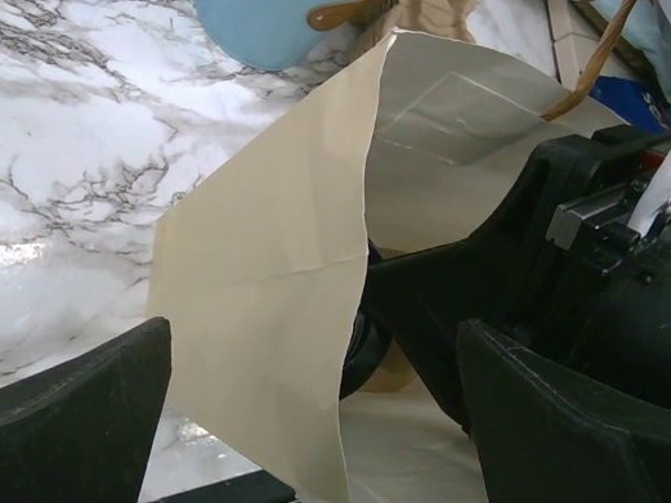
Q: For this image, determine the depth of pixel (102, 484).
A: 0.103 meters
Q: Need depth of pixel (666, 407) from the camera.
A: 0.119 meters
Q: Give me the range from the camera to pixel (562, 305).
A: 0.128 meters
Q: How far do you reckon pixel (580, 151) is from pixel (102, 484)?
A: 0.134 meters
